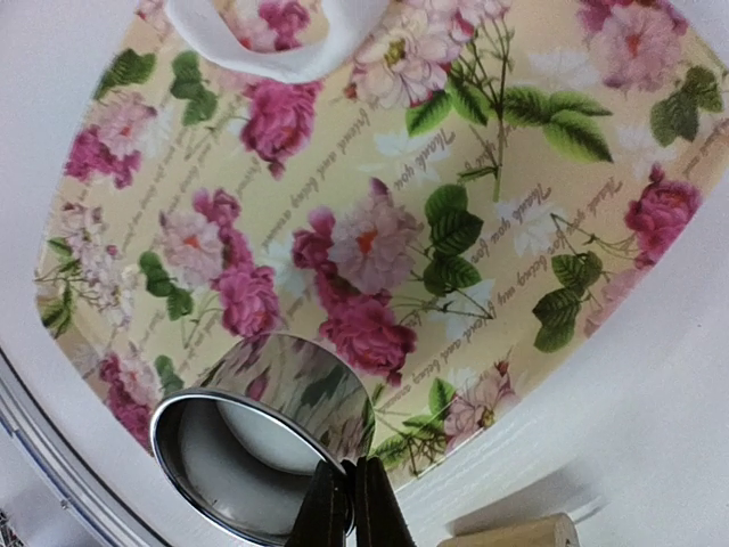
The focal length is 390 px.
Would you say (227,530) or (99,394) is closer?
(227,530)

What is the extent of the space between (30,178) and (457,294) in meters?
0.257

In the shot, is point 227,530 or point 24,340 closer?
point 227,530

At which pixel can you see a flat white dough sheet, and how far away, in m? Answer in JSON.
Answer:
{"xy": [291, 66], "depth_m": 0.113}

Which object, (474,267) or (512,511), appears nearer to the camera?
(474,267)

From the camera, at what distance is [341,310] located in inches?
5.56

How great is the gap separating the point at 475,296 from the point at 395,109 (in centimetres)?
6.8

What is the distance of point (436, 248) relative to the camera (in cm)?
12.8

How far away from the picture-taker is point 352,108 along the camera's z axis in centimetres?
12.4

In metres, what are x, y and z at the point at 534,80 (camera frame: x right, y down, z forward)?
(0.058, -0.062, 0.107)

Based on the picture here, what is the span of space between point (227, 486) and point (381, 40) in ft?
0.500

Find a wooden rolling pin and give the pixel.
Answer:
(513, 533)

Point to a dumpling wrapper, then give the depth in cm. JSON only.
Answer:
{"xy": [256, 439], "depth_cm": 11.1}

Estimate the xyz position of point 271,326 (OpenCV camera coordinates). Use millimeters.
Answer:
(-33, 21, 151)

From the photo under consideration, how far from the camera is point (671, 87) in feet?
0.306

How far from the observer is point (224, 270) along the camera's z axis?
0.495 ft

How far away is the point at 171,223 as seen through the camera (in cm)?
15.4

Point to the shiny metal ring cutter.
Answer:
[302, 393]

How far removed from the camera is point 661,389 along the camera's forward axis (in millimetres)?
118

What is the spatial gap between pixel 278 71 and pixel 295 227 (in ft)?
0.179

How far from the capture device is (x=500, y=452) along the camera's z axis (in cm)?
14.3
